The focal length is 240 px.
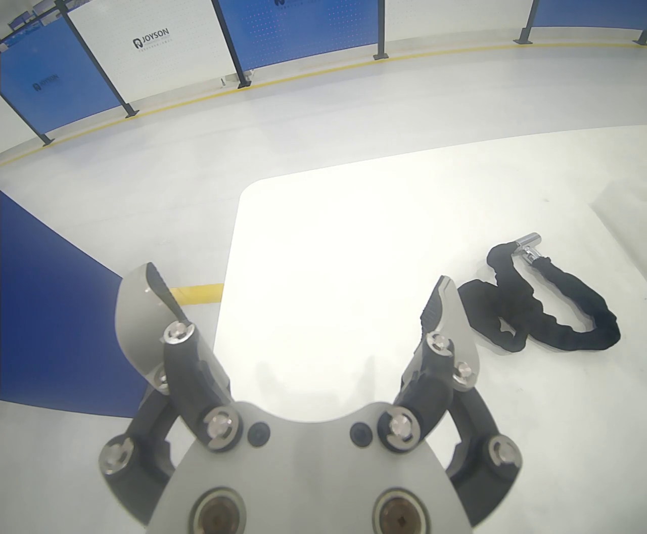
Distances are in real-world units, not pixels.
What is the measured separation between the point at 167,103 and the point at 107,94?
0.648 meters

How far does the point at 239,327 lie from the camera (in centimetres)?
33.8

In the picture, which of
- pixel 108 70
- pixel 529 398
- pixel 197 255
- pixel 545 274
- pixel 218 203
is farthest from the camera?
pixel 108 70

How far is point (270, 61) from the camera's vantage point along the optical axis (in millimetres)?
2359

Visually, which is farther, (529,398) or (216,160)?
(216,160)

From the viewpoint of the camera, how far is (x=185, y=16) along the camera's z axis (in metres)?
1.998

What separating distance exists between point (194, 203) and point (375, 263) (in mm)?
1478

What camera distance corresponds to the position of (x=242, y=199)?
0.487 metres

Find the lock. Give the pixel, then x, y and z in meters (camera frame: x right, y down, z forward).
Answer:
[523, 309], at (0.228, 0.045, 0.252)

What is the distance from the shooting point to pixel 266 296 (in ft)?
1.173

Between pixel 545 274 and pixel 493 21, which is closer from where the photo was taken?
pixel 545 274

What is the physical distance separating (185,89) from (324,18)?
1.593 meters

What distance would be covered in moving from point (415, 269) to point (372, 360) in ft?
0.466

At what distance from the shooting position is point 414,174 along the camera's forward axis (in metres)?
0.441

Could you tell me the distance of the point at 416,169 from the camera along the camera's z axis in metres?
0.448

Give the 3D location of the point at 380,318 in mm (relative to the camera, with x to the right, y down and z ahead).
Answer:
(85, 65, 308)

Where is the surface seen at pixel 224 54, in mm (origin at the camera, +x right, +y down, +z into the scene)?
(-882, -2107, 2277)

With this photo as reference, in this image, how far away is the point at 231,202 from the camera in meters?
1.455
